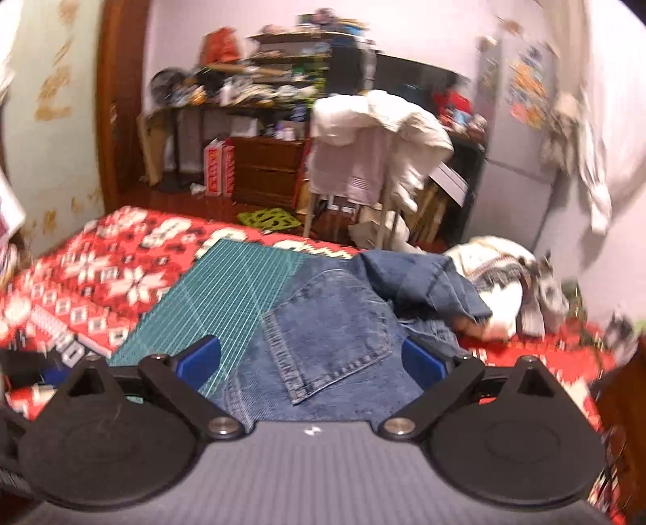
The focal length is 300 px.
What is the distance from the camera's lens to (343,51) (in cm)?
141.0

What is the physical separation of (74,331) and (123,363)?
11.4cm

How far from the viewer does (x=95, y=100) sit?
3.975 ft

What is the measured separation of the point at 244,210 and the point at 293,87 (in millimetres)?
883

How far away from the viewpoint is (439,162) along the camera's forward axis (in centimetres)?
99.2

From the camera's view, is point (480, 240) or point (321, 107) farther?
point (321, 107)

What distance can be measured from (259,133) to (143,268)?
1709 mm

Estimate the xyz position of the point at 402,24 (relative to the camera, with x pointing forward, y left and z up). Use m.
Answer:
(1.490, -0.621, 1.653)

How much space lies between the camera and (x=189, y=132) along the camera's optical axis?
2262 millimetres

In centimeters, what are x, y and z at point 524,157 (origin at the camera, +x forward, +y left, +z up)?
(128.1, -118.1, 60.1)

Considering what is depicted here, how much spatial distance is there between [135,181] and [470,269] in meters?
2.757

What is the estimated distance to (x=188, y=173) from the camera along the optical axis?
2413 mm

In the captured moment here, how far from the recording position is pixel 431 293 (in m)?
0.340

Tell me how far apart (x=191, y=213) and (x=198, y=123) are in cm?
92.4

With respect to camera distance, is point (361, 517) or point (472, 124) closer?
point (361, 517)

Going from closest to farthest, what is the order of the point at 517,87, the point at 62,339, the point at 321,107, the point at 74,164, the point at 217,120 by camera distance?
the point at 62,339 → the point at 321,107 → the point at 517,87 → the point at 74,164 → the point at 217,120

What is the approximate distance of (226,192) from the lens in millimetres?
2146

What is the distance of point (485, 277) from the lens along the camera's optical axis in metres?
0.367

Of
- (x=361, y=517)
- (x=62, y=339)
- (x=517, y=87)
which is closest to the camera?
(x=361, y=517)

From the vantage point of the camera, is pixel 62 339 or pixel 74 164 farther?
pixel 74 164

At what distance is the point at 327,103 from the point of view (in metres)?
0.936

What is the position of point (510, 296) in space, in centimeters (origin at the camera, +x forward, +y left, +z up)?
(33.2, -26.2, -4.0)

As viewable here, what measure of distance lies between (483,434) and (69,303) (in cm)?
48.3
